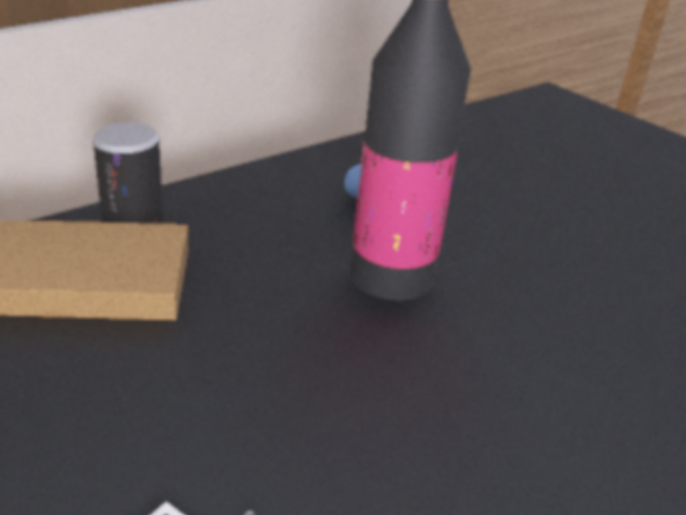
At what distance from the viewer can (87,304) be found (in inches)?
28.89

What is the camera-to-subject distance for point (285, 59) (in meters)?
1.430

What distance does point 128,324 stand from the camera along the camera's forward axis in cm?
74.0

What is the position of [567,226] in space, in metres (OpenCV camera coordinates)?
(0.260, -0.037, 0.964)

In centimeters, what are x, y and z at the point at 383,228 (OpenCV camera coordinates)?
(3.7, -2.8, 76.8)

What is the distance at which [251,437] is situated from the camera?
2.078 ft

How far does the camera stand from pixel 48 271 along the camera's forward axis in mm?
749

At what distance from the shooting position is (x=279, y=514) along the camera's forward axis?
57.3 centimetres

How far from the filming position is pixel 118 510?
56.0cm

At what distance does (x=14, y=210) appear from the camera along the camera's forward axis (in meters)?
1.231

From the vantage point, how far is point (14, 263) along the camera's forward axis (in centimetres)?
75.5
